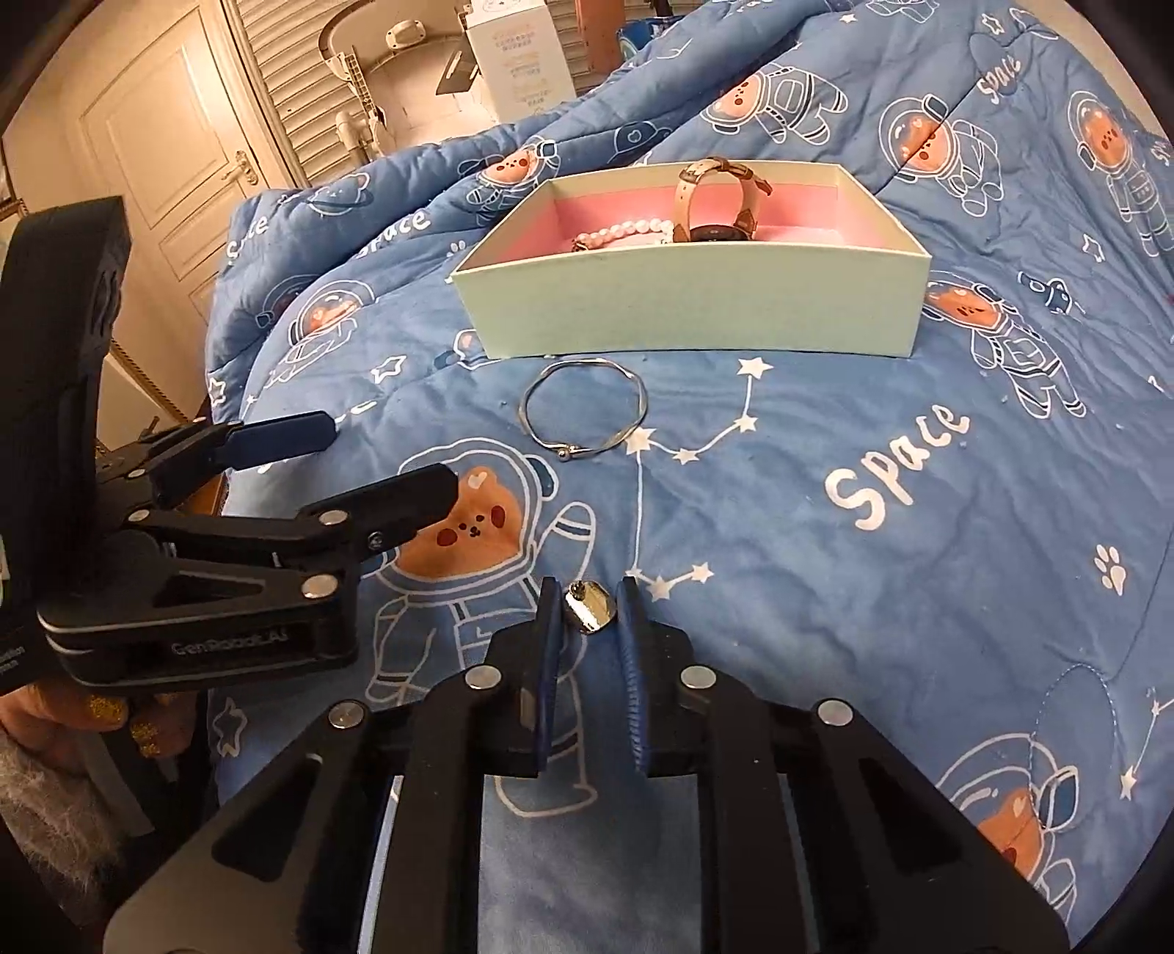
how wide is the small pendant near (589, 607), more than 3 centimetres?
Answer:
no
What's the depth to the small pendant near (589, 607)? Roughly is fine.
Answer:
The small pendant near (589, 607) sits about 12 centimetres away.
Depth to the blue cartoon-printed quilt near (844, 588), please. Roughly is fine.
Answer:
Maybe 11 centimetres.
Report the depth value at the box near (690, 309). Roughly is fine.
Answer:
The camera is 17 centimetres from the box near (690, 309).
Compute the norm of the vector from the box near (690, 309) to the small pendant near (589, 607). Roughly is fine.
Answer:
I get 12 centimetres.
